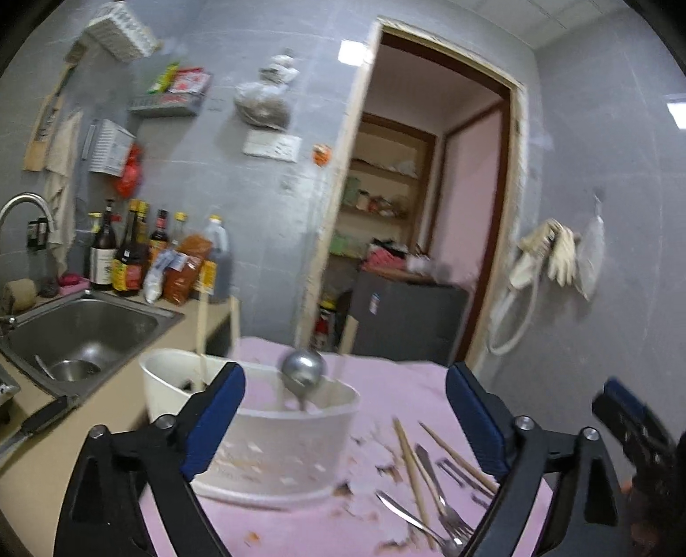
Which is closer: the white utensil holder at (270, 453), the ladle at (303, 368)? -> the white utensil holder
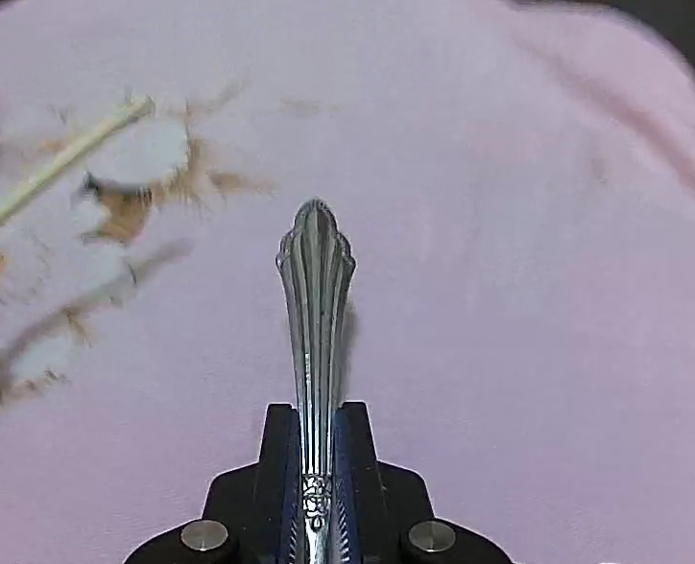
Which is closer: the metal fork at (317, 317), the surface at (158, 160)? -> the metal fork at (317, 317)
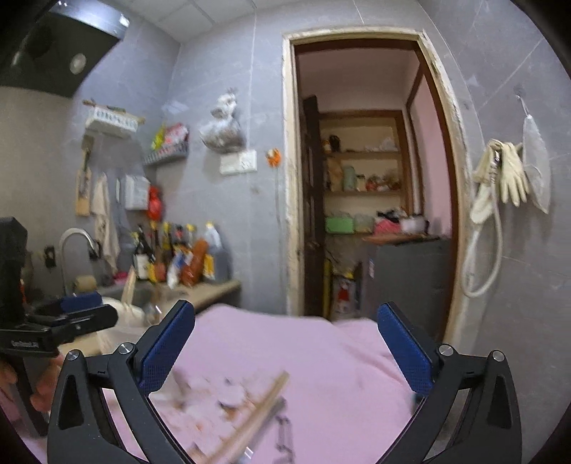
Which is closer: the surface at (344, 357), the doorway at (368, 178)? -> the surface at (344, 357)
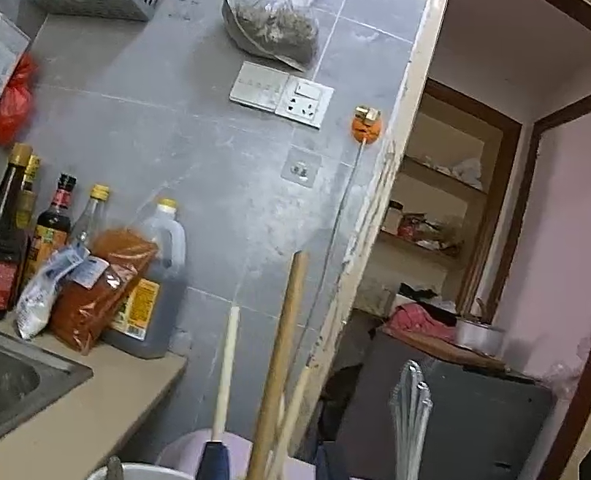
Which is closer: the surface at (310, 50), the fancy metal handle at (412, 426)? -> the fancy metal handle at (412, 426)
